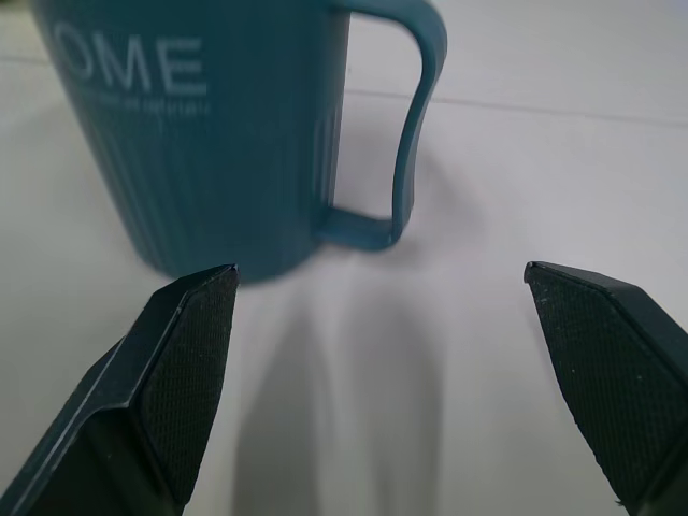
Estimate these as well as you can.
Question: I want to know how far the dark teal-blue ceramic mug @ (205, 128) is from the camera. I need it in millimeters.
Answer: about 97 mm

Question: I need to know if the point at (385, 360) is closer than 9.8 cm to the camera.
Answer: no

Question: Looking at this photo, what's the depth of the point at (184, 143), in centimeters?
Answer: about 9.9 cm

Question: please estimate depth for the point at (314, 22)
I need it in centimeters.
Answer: about 9.4 cm

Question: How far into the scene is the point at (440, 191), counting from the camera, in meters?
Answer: about 0.179 m

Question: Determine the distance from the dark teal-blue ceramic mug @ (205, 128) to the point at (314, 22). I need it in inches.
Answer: about 1.3 in

